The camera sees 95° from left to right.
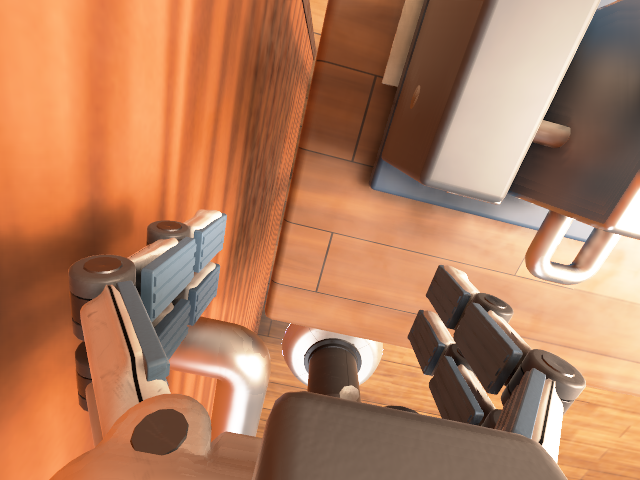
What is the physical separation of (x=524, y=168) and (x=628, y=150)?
7.9 centimetres

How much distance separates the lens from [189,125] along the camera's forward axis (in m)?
0.206

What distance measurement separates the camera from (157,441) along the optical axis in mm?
43

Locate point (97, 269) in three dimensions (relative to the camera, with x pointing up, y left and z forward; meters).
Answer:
(-0.008, 0.059, 0.077)

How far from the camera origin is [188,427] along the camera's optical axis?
1.84 inches

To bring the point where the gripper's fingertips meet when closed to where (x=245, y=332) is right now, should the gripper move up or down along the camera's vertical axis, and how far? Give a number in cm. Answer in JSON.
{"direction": "down", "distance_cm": 2.8}

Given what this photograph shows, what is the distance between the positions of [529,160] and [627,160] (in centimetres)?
7.8

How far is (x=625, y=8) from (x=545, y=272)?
0.178m

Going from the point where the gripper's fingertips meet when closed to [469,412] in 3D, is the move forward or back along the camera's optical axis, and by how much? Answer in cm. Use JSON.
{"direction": "back", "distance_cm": 4.4}

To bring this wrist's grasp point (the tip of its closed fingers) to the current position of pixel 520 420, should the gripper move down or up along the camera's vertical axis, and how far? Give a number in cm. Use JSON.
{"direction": "down", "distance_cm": 1.8}

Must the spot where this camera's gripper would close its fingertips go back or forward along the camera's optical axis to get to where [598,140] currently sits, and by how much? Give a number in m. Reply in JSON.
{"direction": "forward", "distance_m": 0.035}

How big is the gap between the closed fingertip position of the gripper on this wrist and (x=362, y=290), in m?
0.217

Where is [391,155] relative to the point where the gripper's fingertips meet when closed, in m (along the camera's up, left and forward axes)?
(0.091, -0.055, 0.086)

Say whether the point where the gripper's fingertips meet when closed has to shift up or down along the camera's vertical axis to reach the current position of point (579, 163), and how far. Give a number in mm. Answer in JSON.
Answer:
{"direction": "up", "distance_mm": 74}

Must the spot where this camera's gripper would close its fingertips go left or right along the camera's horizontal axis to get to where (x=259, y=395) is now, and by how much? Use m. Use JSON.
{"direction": "left", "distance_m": 0.036}

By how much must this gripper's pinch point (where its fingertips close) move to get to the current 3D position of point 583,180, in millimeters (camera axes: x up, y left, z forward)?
(61, -167, 39)

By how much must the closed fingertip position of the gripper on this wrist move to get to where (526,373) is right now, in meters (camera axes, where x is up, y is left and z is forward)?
(-0.016, -0.059, -0.062)

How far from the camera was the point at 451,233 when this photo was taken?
1.071 feet

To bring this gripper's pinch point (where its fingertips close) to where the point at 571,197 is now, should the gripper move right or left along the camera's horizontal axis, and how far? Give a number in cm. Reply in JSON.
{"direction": "right", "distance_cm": 16.4}

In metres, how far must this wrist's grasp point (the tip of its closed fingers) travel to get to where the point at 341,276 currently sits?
0.204
